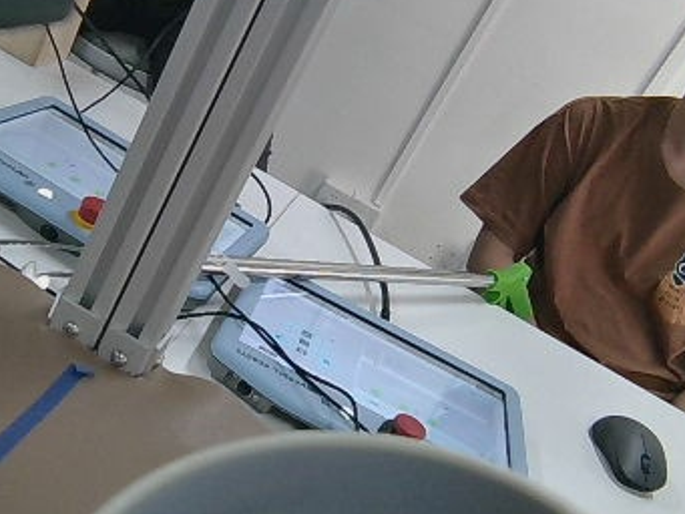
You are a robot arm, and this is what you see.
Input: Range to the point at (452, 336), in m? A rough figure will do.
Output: About 1.09 metres
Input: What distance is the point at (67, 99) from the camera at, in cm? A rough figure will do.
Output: About 111 centimetres
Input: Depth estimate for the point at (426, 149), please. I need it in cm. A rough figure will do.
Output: About 244 centimetres
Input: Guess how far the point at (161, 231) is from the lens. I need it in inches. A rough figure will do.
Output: About 20 inches
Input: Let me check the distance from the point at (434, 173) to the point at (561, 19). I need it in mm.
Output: About 487 millimetres
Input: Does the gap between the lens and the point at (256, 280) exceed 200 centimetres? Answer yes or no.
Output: No
